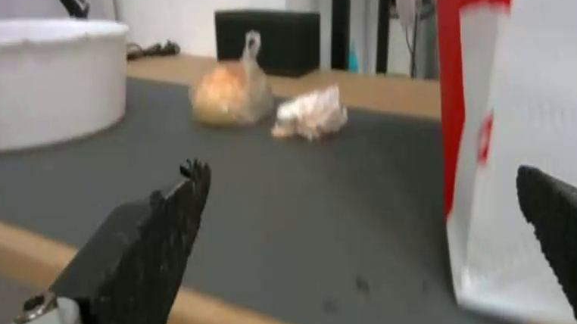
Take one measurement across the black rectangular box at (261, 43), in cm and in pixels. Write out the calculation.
Actual size ≈ 22.6 cm
Edges: (216, 43), (319, 43)
Size in the image = 319 - 216 = 103 px
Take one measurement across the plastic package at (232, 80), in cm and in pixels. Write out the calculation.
Actual size ≈ 9.9 cm
Edges: (191, 89), (265, 74)
Size in the image = √((265 - 191)² + (89 - 74)²) = 76 px
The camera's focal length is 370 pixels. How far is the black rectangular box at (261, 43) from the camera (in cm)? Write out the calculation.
Distance = focal length × actual size / size in the image = 370 × 22.6 / 103 = 81.2 cm
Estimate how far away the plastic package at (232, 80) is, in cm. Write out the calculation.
Distance = focal length × actual size / size in the image = 370 × 9.9 / 76 = 48.2 cm
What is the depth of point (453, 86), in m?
0.238
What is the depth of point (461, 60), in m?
0.225
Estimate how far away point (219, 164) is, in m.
0.399
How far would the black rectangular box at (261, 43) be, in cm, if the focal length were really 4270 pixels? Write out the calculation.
Distance = focal length × actual size / size in the image = 4270 × 22.6 / 103 = 936.9 cm
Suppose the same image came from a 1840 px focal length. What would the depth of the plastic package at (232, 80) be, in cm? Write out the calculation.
Distance = focal length × actual size / size in the image = 1840 × 9.9 / 76 = 239.7 cm
